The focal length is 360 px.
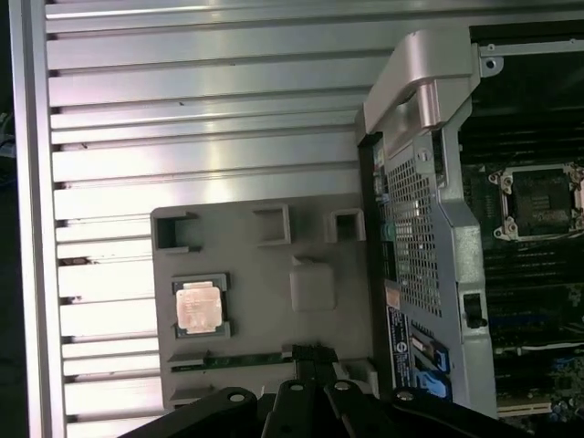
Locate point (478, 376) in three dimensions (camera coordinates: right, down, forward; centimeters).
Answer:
(10.6, 8.7, 20.4)

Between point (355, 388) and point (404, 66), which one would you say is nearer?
point (355, 388)

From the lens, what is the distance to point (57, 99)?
1.221 ft

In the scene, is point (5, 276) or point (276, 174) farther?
point (5, 276)

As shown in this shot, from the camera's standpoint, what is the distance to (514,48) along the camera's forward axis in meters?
0.214

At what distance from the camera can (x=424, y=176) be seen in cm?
24.0

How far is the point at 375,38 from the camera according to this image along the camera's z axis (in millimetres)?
382

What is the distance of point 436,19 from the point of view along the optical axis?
38.5 centimetres

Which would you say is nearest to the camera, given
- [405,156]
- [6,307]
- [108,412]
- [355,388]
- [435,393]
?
[355,388]

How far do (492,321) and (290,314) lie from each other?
200 mm

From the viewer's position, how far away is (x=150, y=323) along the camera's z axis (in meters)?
0.366

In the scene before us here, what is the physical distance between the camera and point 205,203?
0.371 meters

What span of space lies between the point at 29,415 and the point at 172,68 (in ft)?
1.254

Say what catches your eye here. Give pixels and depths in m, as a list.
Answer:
- tray [265, 265]: 0.365 m
- cpu [199, 307]: 0.347 m

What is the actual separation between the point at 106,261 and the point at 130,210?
0.058m

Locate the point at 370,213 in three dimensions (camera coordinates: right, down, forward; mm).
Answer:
(78, -10, 360)

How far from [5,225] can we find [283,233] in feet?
3.976

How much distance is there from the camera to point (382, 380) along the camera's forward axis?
1.159 ft
